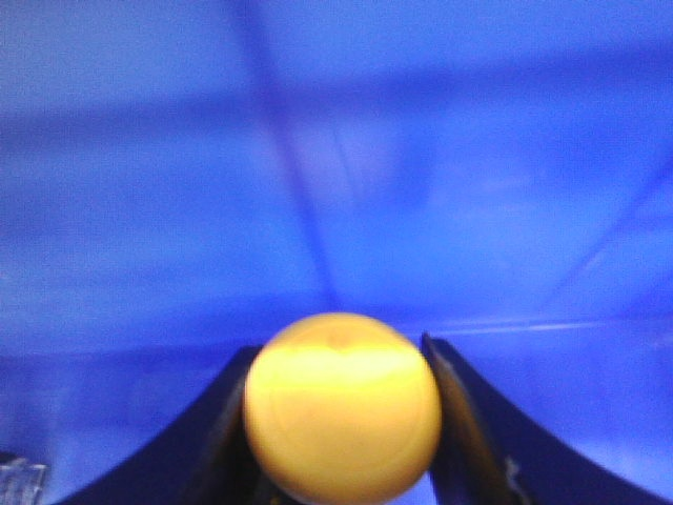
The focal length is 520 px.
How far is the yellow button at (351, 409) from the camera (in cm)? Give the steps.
True size ≈ 3.5 cm
Edges: (244, 409), (440, 409)
Size in pixels = 440 - 244 = 196 px
Depth = focal length · true size / size in pixels = 520 · 3.5 / 196 = 9.3 cm
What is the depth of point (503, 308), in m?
0.171
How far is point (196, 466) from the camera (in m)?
0.070
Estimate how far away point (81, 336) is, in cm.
17.2
